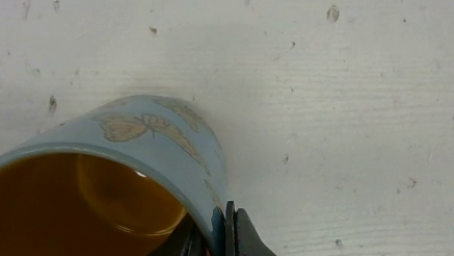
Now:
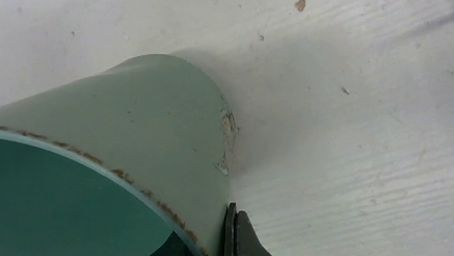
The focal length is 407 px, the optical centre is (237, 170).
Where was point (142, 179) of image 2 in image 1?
moved
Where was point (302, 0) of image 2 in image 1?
out of view
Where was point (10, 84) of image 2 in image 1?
[201, 68]
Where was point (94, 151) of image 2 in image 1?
moved
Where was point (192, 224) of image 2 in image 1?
moved
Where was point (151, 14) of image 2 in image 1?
[377, 55]
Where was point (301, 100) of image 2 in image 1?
out of view
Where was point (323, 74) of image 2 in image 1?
out of view
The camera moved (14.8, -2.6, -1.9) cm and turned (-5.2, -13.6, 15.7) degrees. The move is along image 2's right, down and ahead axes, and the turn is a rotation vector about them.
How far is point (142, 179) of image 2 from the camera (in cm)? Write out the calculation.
Match in image 1: it moved, so can't triangulate
Estimated depth ≈ 9.7 cm
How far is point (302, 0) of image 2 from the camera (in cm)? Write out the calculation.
Match in image 1: out of view, so can't triangulate
Estimated depth ≈ 19.5 cm
